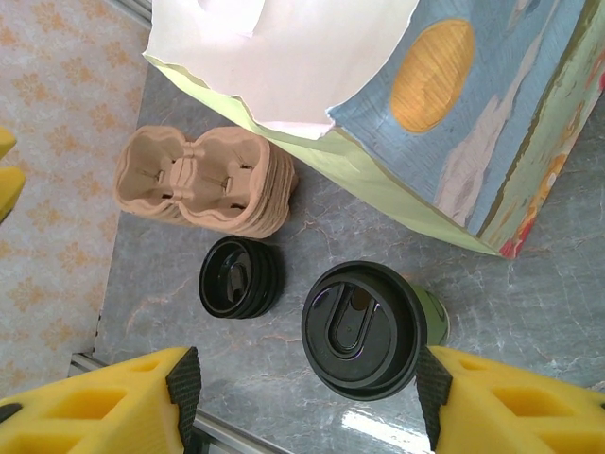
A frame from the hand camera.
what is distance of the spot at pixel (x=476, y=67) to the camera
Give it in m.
0.113 meters

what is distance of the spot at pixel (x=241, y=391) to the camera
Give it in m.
0.436 meters

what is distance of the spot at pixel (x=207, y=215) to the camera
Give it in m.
0.368 meters

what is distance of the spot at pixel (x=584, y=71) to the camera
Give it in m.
0.211 meters

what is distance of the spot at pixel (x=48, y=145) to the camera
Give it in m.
0.672 meters

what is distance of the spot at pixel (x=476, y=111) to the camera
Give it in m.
0.132 meters

